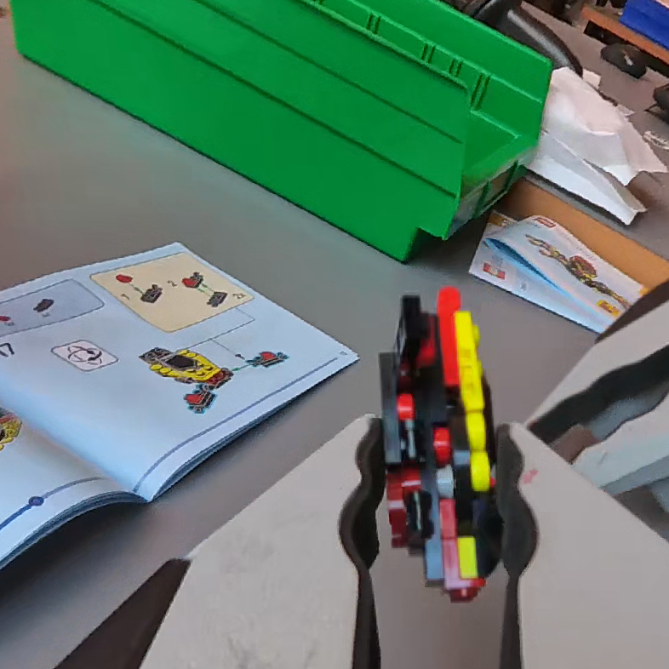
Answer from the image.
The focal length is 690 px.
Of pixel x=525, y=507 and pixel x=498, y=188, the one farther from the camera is pixel x=498, y=188.
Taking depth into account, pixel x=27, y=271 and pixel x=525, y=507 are 259 millimetres apart.
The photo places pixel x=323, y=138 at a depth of 415 millimetres.
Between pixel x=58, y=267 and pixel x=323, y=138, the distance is 167 millimetres.
